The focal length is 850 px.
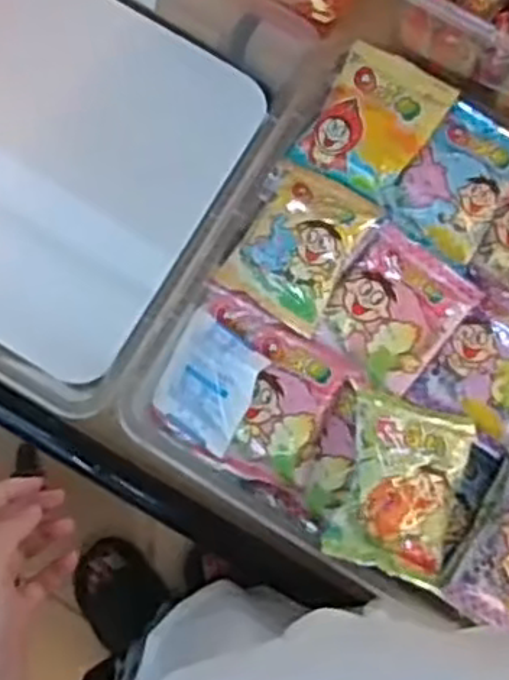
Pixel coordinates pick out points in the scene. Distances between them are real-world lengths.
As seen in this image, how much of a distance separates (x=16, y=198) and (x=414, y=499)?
1.096 ft

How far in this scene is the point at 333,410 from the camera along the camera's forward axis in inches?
21.27

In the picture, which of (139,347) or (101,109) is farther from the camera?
(101,109)

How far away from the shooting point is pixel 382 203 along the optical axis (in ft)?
1.831

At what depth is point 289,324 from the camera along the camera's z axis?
54.7 cm

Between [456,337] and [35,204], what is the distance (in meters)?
0.302

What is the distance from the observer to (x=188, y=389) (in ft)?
1.794

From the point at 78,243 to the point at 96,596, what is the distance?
0.819 meters

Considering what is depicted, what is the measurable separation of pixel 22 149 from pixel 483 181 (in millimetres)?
323

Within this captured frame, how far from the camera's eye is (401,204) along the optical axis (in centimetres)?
55.9

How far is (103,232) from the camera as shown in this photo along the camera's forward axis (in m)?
0.601

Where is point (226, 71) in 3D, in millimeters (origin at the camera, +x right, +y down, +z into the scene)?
(-21, -203, 621)

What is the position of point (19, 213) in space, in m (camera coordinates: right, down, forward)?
(-0.169, -0.092, 0.595)

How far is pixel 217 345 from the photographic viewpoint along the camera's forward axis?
53.9cm

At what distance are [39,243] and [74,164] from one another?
66mm

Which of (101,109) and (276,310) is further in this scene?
(101,109)

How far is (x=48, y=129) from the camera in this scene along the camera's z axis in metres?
0.609

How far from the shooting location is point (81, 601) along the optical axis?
4.195 feet

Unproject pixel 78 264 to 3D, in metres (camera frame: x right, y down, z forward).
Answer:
(-0.125, -0.055, 0.594)

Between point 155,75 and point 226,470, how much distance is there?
0.969 ft

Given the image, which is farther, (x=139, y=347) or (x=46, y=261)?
(x=46, y=261)
